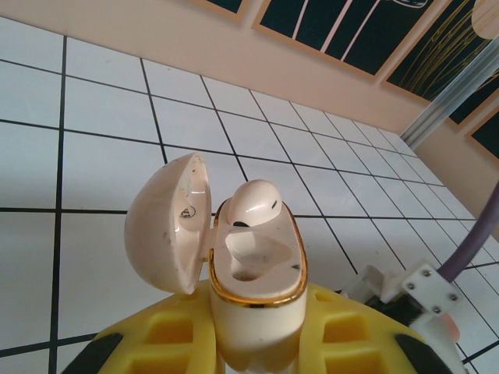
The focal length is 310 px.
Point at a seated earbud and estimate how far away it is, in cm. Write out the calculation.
Location: (253, 206)
Opposite edges: (230, 200), (282, 205)
Size in pixels = sqrt((282 - 230)**2 + (205 - 200)**2) = 52 px
True size ~ 1.5 cm
Distance = focal length * true size / size in pixels = 310 * 1.5 / 52 = 8.9 cm
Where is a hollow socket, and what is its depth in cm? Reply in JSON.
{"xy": [249, 261], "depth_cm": 7.3}
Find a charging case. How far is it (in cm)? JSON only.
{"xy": [257, 299], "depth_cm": 5.9}
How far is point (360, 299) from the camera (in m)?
0.16
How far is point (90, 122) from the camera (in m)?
0.32
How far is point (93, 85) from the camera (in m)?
0.37
